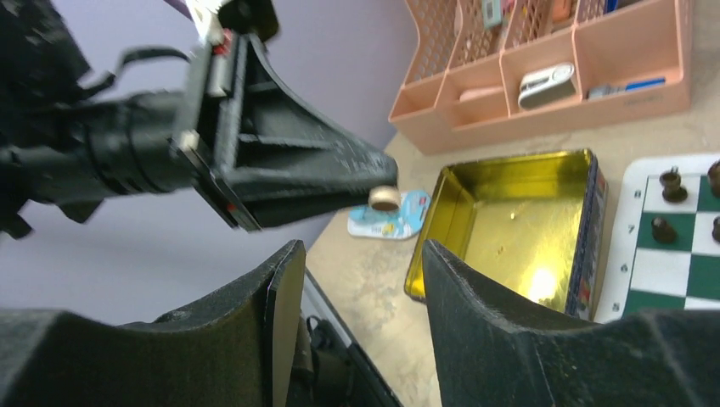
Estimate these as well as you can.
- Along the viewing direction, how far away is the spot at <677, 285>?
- 0.286 m
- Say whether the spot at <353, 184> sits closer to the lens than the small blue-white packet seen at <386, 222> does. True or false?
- True
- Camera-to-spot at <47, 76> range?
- 0.173 m
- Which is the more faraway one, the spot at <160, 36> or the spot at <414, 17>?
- The spot at <414, 17>
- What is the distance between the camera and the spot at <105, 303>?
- 0.568 m
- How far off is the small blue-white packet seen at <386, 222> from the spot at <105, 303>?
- 0.454 m
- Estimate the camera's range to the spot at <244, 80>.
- 0.197 m
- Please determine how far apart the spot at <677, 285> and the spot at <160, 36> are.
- 0.620 m
